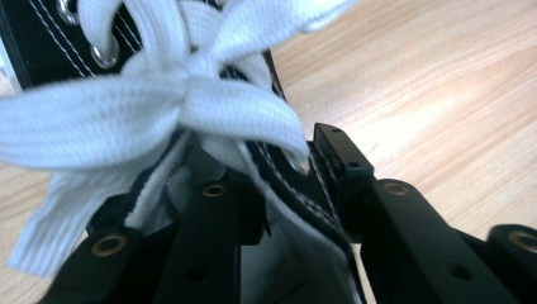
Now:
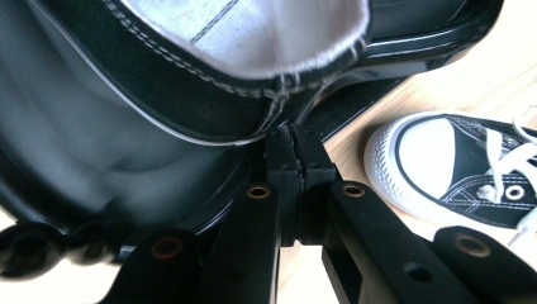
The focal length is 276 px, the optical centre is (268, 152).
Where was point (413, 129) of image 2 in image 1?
out of view
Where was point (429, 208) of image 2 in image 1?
out of view
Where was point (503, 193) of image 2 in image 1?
out of view
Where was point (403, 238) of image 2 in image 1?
on the gripper
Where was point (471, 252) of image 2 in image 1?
on the gripper
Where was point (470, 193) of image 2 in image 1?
out of view
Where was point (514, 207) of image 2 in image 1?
out of view
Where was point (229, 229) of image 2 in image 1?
on the gripper
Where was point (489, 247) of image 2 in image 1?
on the gripper
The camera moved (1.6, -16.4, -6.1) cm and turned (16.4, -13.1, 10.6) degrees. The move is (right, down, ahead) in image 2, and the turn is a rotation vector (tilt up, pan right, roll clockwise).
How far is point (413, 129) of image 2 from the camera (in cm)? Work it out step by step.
Match in image 1: out of view, so can't triangulate
Depth ≈ 19.6 cm
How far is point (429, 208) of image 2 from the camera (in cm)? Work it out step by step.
Match in image 1: out of view, so can't triangulate
Depth ≈ 19.4 cm
